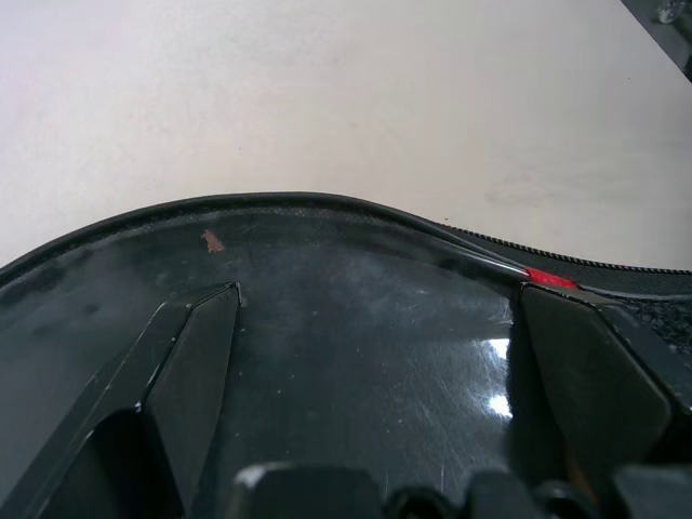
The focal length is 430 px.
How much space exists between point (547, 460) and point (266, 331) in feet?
0.220

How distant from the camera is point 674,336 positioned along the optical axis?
0.095 metres

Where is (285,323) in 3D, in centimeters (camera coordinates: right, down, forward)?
(-1.5, 1.5, 10.6)

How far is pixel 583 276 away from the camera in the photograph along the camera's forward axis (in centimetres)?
10.5

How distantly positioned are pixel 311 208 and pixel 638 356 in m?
0.083

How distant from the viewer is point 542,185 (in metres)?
0.131

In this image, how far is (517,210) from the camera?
0.417 ft

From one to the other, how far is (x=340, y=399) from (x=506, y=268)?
0.168ft

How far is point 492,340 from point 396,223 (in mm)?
40

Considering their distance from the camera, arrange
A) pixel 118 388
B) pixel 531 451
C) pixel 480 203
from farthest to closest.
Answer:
pixel 480 203
pixel 531 451
pixel 118 388

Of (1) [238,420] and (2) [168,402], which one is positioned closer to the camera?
(2) [168,402]

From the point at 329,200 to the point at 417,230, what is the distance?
2.6 centimetres

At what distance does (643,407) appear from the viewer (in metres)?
0.062

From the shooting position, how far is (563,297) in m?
0.084

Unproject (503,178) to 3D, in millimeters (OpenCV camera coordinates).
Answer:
(50, -26, 133)

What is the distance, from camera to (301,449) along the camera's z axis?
8.8cm

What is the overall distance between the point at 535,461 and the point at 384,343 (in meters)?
0.040

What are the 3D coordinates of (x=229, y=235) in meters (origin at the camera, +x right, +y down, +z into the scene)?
(-0.031, -0.007, 0.117)

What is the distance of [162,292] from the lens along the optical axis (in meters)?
0.106

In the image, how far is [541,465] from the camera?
0.084 meters

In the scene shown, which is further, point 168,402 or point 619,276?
point 619,276

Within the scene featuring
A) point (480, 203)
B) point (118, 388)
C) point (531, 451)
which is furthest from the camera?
point (480, 203)

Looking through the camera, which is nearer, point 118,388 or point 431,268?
point 118,388
